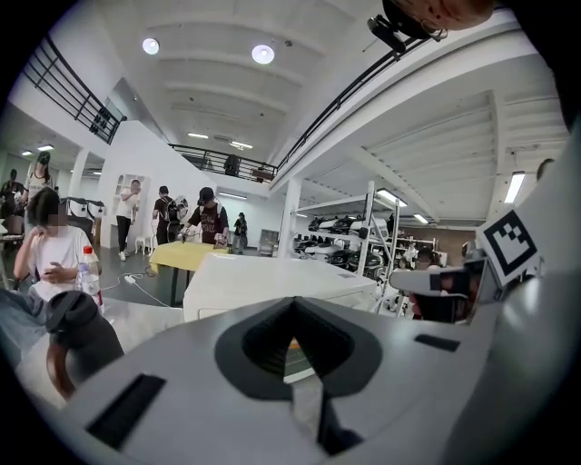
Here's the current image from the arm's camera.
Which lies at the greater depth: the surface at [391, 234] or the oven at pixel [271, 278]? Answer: surface at [391, 234]
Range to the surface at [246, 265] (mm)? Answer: 319
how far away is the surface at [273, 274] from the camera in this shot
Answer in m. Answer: 0.286
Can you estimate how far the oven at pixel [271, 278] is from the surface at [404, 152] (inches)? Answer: 112.1
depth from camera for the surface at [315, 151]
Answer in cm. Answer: 223.2
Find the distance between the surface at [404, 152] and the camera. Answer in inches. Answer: 68.7
